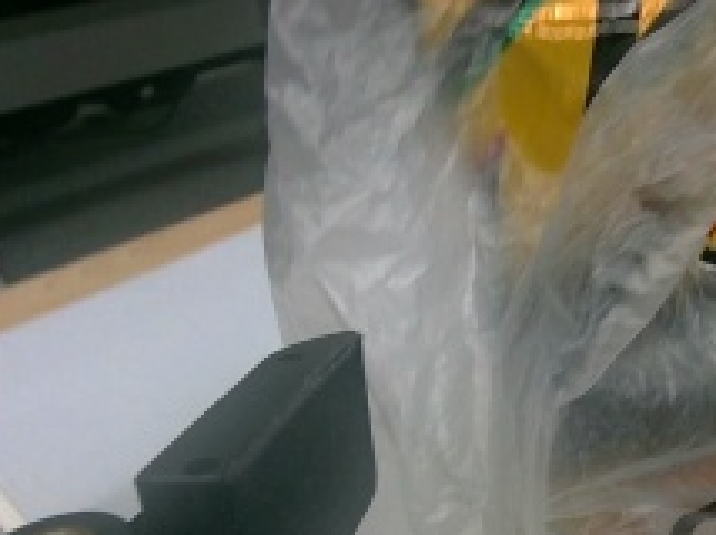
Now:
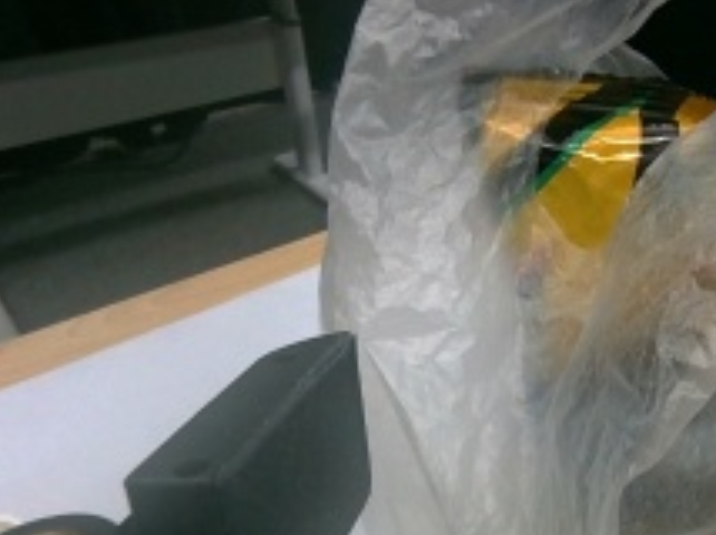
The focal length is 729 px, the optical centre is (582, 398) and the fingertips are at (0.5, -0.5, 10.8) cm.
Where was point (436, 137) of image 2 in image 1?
[386, 39]
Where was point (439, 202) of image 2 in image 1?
[391, 113]
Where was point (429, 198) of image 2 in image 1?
[380, 108]
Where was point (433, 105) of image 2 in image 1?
[382, 2]
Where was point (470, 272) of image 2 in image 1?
[423, 192]
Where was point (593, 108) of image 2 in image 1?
out of view
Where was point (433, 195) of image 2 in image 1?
[384, 105]
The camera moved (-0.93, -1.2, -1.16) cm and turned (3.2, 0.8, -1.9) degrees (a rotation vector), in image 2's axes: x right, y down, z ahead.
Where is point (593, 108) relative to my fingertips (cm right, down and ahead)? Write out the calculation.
Same point in image 1: out of view, so can't triangulate
Depth by eye ≈ 15.0 cm
Right of the camera = (x - centre x) * depth / focal length = (593 - 582) * 15.0 / 729 = 0.2 cm
Down from the camera = (y - centre y) * depth / focal length = (108 - 398) * 15.0 / 729 = -6.0 cm
From the fingertips = (right, down, depth) - fingertips = (0.2, -6.0, 15.0) - (0.5, -0.5, 10.8) = (-0.3, -5.5, 4.2) cm
Between the fingers? no
